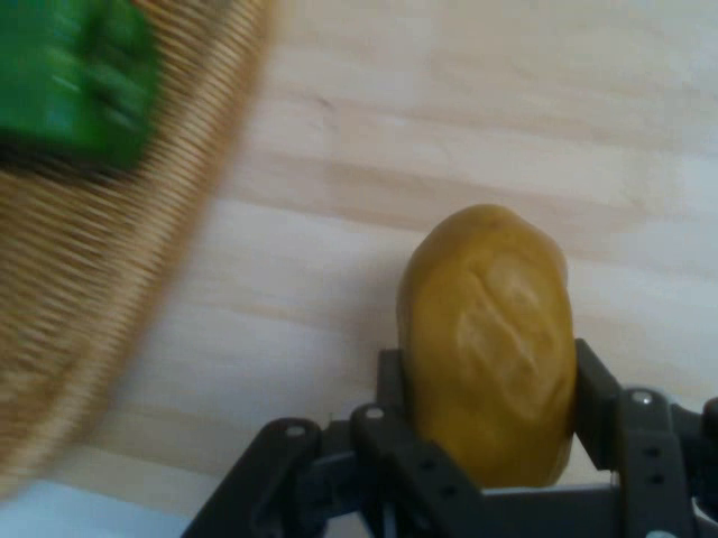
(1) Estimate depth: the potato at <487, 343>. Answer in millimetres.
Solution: Around 157 mm.
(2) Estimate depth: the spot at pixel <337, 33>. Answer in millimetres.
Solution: Around 296 mm.
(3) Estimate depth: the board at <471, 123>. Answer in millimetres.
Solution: Around 286 mm.
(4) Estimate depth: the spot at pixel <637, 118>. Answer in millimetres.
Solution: Around 277 mm.
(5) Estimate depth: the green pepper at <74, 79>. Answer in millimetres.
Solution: Around 240 mm.
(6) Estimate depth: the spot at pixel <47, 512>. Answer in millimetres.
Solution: Around 301 mm.
